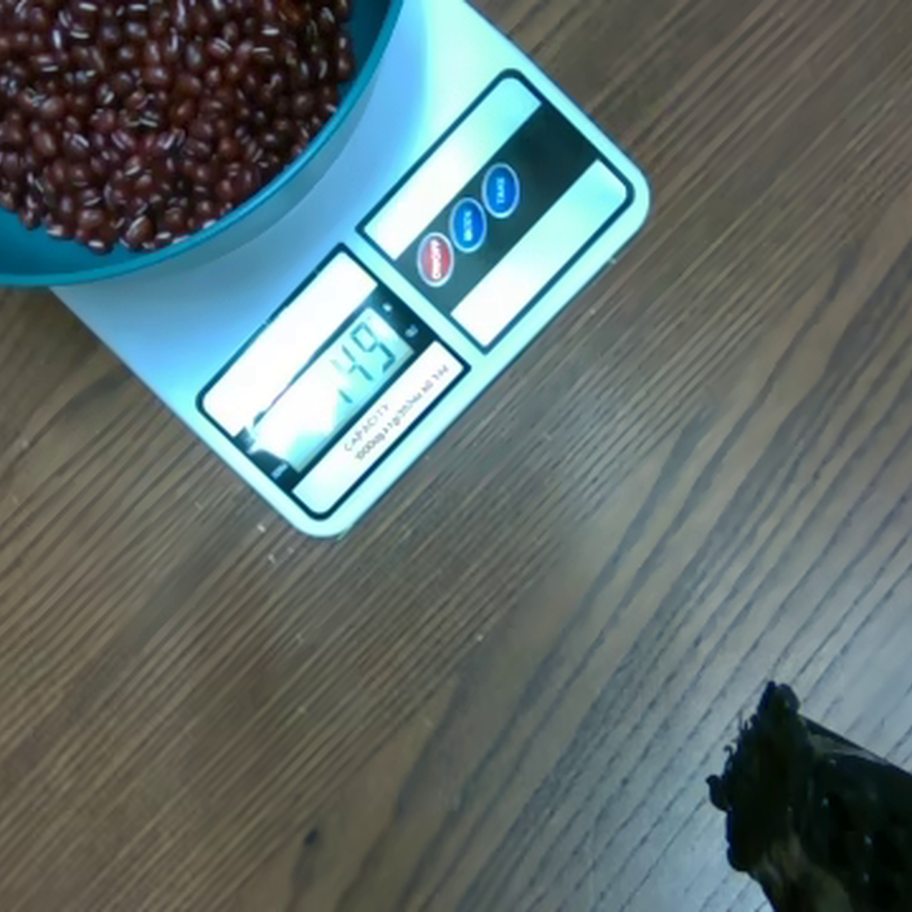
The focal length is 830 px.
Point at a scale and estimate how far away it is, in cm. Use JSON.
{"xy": [320, 340], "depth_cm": 25.5}
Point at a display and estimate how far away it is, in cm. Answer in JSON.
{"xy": [371, 353], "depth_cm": 25.4}
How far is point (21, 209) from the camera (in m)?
0.235
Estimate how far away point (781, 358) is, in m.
0.259
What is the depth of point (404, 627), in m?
0.269
